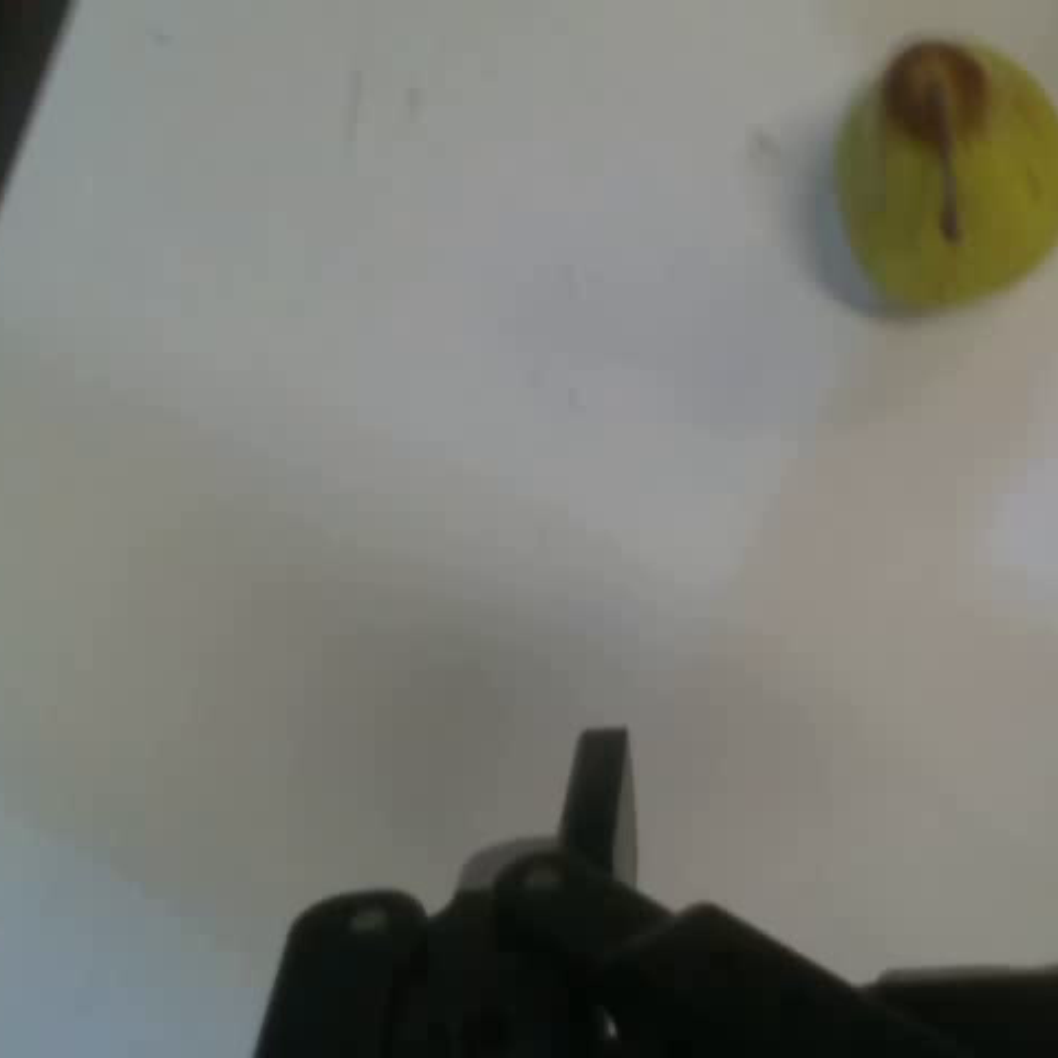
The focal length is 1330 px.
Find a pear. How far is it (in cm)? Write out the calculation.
Position in the image: (955, 170)
Edge pixels: (888, 70), (1015, 281)
Span in the image = √((1015 - 888)² + (281 - 70)²) = 246 px
Physical span ≈ 7.9 cm
Depth = focal length · physical span / span in the image = 1330 · 7.9 / 246 = 42.7 cm
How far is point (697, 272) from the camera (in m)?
0.477
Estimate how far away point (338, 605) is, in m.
0.509
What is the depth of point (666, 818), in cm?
48.6
